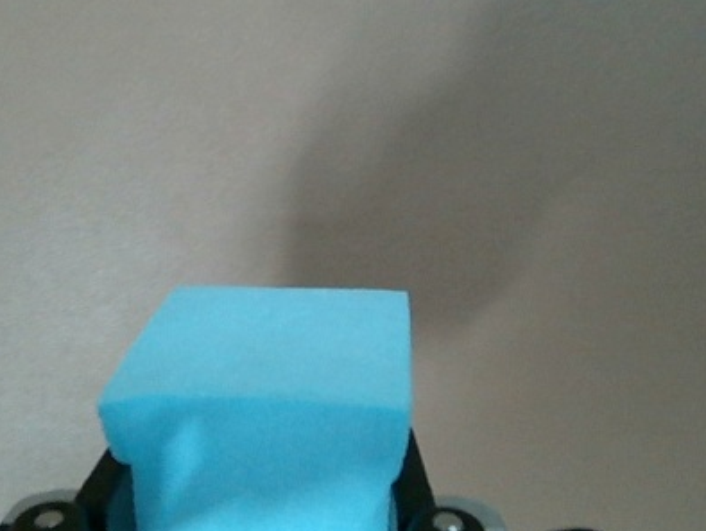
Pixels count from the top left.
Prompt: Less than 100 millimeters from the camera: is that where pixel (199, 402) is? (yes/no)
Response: no

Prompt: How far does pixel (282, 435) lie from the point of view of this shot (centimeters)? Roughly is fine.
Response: Its depth is about 13 centimeters.

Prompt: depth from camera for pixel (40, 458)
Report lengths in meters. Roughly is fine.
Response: Pixel (40, 458) sits about 0.27 meters away.

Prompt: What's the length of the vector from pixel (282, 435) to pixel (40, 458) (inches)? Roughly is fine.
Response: 7 inches

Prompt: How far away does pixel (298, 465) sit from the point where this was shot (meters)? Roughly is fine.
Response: The camera is 0.13 meters from pixel (298, 465).

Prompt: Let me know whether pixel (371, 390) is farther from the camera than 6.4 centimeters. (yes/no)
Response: yes

